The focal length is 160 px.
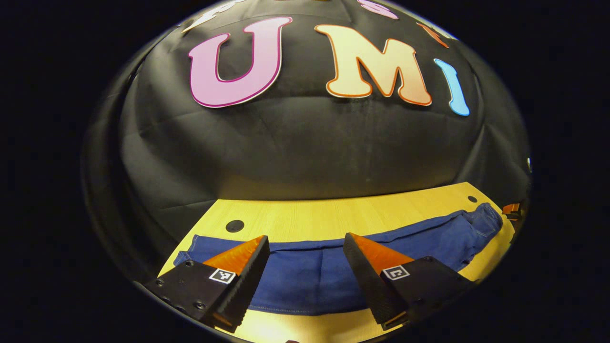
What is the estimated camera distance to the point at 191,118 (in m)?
0.320

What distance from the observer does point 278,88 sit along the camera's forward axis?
295 millimetres

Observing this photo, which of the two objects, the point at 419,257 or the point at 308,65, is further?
the point at 308,65

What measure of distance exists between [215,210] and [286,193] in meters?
0.250

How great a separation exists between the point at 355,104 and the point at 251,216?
1.442 feet

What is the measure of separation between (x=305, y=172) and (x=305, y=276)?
0.295 m

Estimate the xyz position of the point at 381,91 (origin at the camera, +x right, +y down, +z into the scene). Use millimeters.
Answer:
(190, -236, 290)

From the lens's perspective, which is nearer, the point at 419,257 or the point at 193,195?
the point at 419,257

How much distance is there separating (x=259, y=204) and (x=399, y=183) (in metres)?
0.467

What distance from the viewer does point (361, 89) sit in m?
0.290

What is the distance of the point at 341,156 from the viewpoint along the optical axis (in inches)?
15.42

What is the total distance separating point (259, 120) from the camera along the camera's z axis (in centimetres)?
33.8

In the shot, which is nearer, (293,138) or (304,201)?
(293,138)

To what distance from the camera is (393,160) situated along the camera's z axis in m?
0.393

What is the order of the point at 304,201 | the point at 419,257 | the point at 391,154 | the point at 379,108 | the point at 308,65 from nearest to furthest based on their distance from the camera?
1. the point at 419,257
2. the point at 308,65
3. the point at 379,108
4. the point at 391,154
5. the point at 304,201

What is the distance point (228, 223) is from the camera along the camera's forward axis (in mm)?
377

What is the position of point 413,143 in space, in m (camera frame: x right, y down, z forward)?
(0.324, -0.107, 0.361)

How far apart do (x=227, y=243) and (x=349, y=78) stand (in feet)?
1.715

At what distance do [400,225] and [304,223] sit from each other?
257 millimetres

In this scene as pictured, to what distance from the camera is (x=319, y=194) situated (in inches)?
18.17

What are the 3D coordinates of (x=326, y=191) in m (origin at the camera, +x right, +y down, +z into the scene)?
(0.065, 0.057, 0.455)

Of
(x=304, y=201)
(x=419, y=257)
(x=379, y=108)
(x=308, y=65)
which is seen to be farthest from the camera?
(x=304, y=201)

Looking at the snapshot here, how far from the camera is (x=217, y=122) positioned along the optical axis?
335mm
